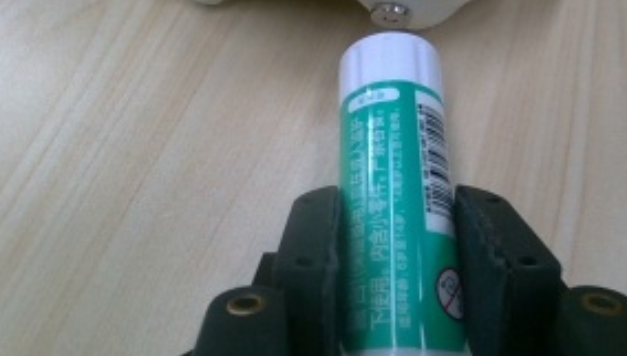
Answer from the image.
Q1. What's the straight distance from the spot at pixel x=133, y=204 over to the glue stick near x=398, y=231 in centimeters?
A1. 7.7

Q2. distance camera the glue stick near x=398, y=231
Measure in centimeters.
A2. 8.9

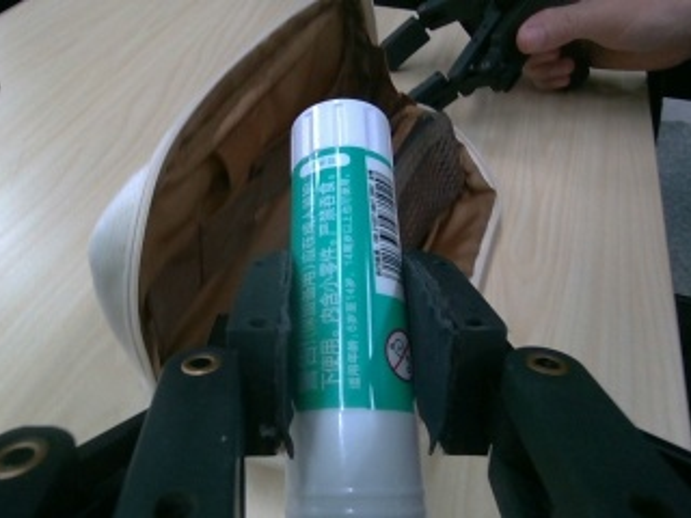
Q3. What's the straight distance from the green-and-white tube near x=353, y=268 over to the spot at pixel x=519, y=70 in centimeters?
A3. 26.1

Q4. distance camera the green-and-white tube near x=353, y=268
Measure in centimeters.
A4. 9.5

